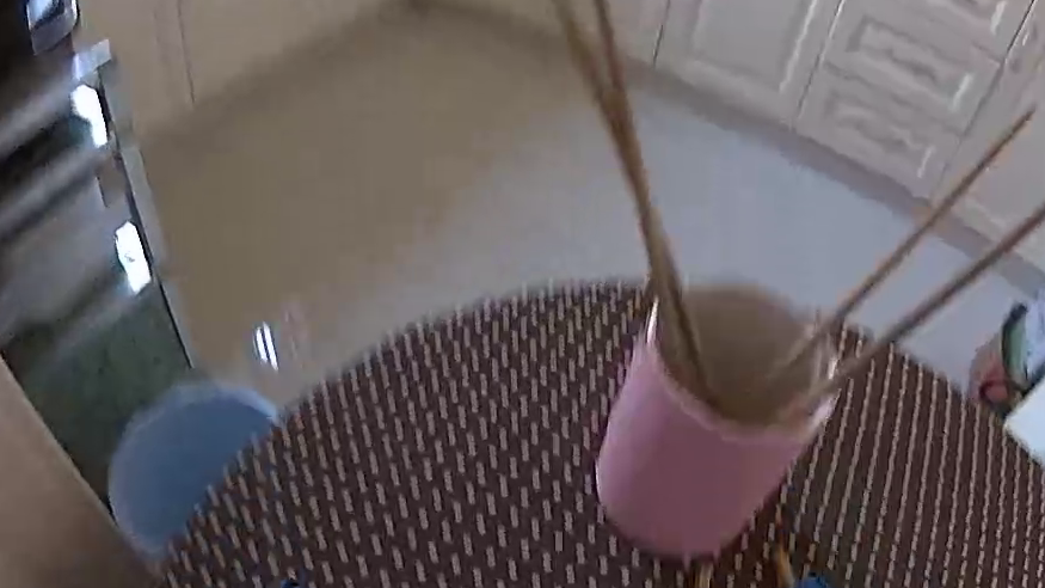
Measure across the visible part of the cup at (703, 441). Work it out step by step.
True size ≈ 12.8 cm
Edge pixels: (651, 551), (773, 296)
Size in the image = √((773 - 651)² + (551 - 296)²) = 283 px
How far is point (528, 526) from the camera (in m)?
0.342
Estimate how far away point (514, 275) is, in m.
1.414
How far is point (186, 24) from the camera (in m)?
1.356
